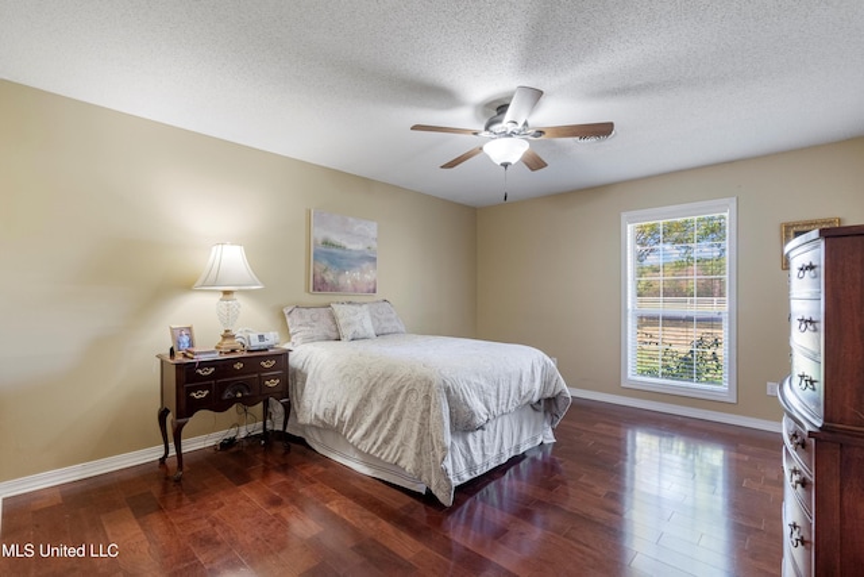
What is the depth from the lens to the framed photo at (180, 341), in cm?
276.4
